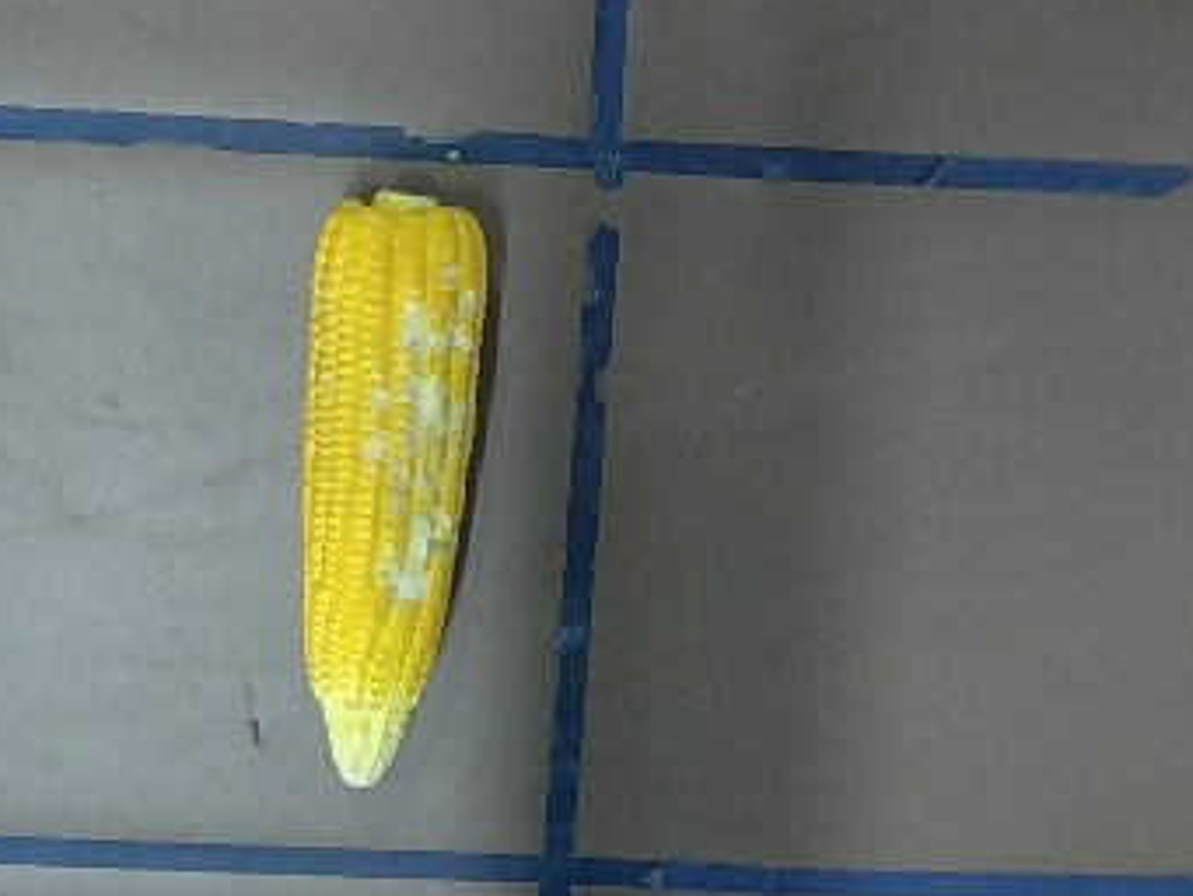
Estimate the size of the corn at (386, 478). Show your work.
Actual size ≈ 18.3 cm
Opposite edges: (367, 786), (405, 196)
Apparent size = √((405 - 367)² + (786 - 196)²) = 591 px
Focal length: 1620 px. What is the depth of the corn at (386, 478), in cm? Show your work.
Depth = focal length · actual size / apparent size = 1620 · 18.3 / 591 = 50.2 cm
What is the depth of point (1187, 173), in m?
0.508
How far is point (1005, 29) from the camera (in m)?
0.499
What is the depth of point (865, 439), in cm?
52.1
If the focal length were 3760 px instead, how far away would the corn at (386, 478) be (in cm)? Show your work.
Depth = focal length · actual size / apparent size = 3760 · 18.3 / 591 = 116.4 cm
